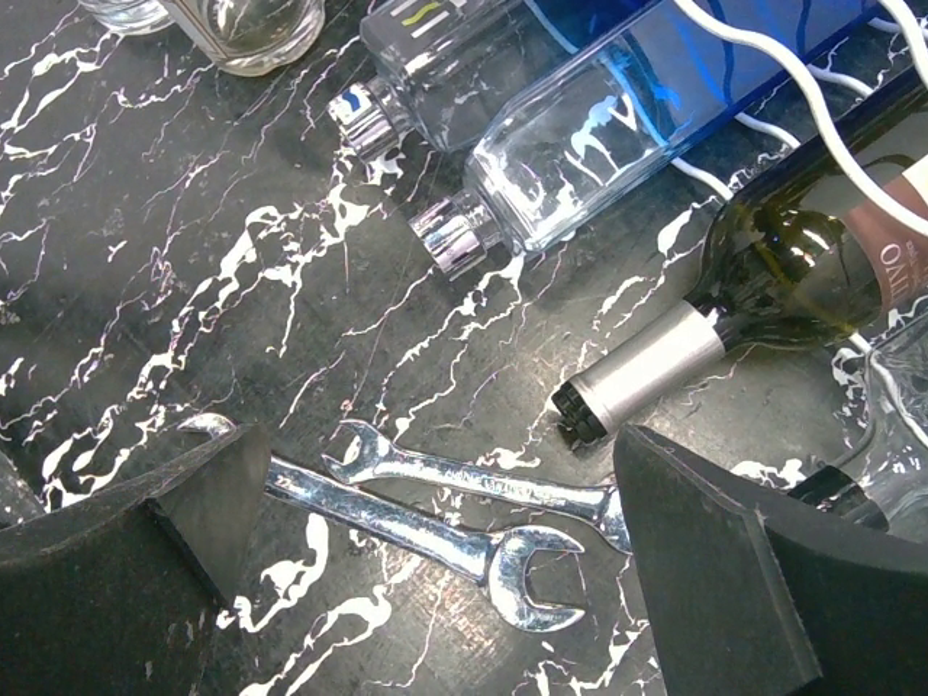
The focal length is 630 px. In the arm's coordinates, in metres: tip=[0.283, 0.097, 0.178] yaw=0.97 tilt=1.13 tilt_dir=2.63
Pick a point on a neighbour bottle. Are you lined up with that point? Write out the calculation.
Neighbour bottle: at (648, 90)
Where the gripper would land, going straight down: (506, 476)
Offset right in the picture ≈ 0.072 m
Offset up in the picture ≈ 0.150 m
Picture right, in the arm's axes = (cos(yaw), sin(yaw)) = (cos(0.97), sin(0.97)) = (0.565, 0.825)
Picture up, in the arm's axes = (-sin(yaw), cos(yaw)) = (-0.825, 0.565)
Move = offset right · picture right + offset up · picture up = 0.072 · (0.565, 0.825) + 0.150 · (-0.825, 0.565) = (-0.083, 0.144) m
New position = tip + move = (0.283, 0.097) + (-0.083, 0.144) = (0.200, 0.241) m
Distance to move = √((-0.083)² + 0.144²) = 0.166 m
Lined up (within 0.02 m)? 0.166 ≥ 0.02, so no
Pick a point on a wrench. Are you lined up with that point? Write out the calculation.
Wrench: at (486, 557)
Where the gripper would land, going straight down: (506, 476)
Offset right in the picture ≈ -0.010 m
Offset up in the picture ≈ -0.038 m
Picture right, in the arm's axes = (cos(yaw), sin(yaw)) = (cos(0.97), sin(0.97)) = (0.565, 0.825)
Picture up, in the arm's axes = (-sin(yaw), cos(yaw)) = (-0.825, 0.565)
Move = offset right · picture right + offset up · picture up = -0.010 · (0.565, 0.825) + (-0.038) · (-0.825, 0.565) = (0.026, -0.030) m
New position = tip + move = (0.283, 0.097) + (0.026, -0.030) = (0.309, 0.067) m
Distance to move = √(0.026² + (-0.030)²) = 0.040 m
Lined up (within 0.02 m)? 0.040 ≥ 0.02, so no
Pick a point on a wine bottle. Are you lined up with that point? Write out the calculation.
Wine bottle: at (811, 260)
Where the gripper would land, going straight down: (506, 476)
Offset right in the picture ≈ 0.125 m
Offset up in the picture ≈ 0.072 m
Picture right, in the arm's axes = (cos(yaw), sin(yaw)) = (cos(0.97), sin(0.97)) = (0.565, 0.825)
Picture up, in the arm's axes = (-sin(yaw), cos(yaw)) = (-0.825, 0.565)
Move = offset right · picture right + offset up · picture up = 0.125 · (0.565, 0.825) + 0.072 · (-0.825, 0.565) = (0.011, 0.144) m
New position = tip + move = (0.283, 0.097) + (0.011, 0.144) = (0.294, 0.241) m
Distance to move = √(0.011² + 0.144²) = 0.144 m
Lined up (within 0.02 m)? 0.144 ≥ 0.02, so no
